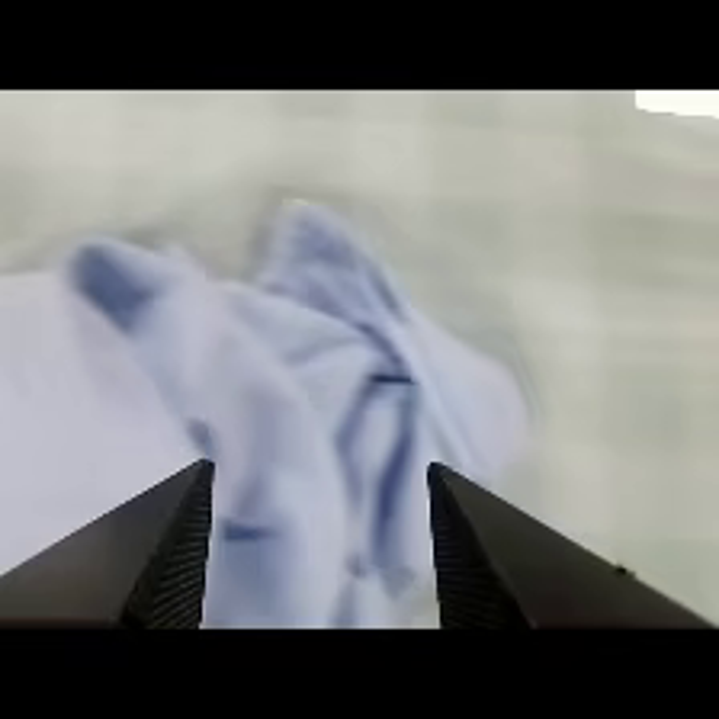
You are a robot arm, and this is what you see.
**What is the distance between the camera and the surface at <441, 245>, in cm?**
That's 37.6 cm.

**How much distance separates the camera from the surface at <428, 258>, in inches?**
The surface at <428, 258> sits about 14.7 in away.

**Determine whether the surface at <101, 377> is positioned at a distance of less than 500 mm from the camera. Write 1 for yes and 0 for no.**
1

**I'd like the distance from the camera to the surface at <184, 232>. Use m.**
Close to 0.368 m.

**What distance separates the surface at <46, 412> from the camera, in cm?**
It's roughly 31.3 cm from the lens.

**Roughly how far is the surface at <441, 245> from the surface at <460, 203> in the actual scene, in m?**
Close to 0.024 m.

